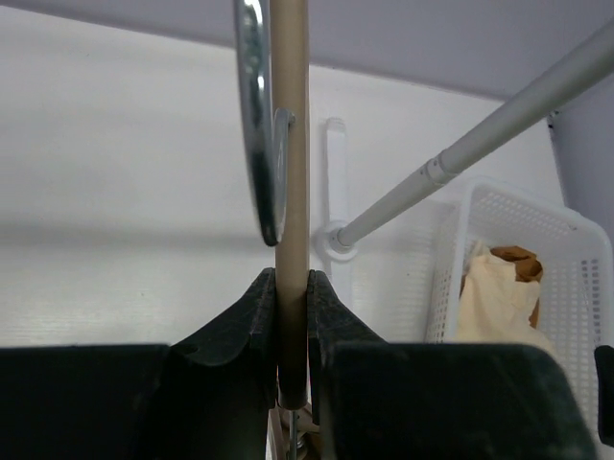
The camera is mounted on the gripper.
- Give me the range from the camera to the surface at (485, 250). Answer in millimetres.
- 589mm.
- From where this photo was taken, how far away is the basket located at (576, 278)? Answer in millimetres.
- 564mm.
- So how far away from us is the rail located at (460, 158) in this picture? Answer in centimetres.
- 25.9cm.
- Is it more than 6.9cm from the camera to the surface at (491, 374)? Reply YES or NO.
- NO.
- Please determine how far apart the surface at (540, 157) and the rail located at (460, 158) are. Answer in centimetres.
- 56.4cm.
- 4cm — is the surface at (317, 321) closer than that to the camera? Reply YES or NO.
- NO.
